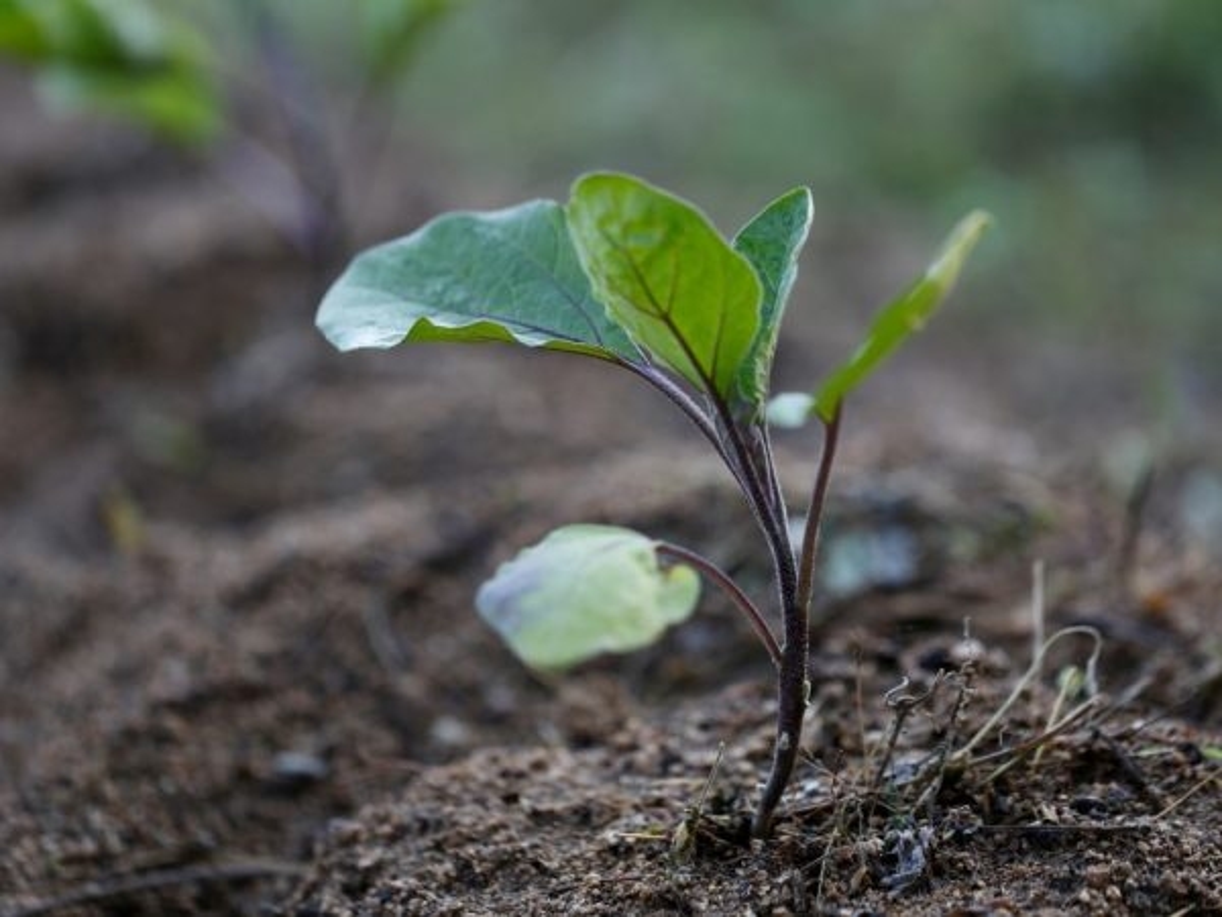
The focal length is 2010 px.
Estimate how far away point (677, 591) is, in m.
0.369
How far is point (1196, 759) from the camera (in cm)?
39.6
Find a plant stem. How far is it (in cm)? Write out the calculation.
Pixel: (797, 649)
Edge pixels: (764, 836), (838, 408)
Apparent size = √((838 - 764)² + (836 - 408)²) = 434 px
Physical size ≈ 7.8 cm
Depth = focal length · physical size / apparent size = 2010 · 7.8 / 434 = 36.1 cm
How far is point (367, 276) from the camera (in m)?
0.372
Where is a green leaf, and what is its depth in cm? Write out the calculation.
Pixel: (473, 286)
Edge pixels: (326, 294), (587, 286)
Apparent size = √((587 - 326)² + (294 - 286)²) = 261 px
Physical size ≈ 4.8 cm
Depth = focal length · physical size / apparent size = 2010 · 4.8 / 261 = 37.0 cm
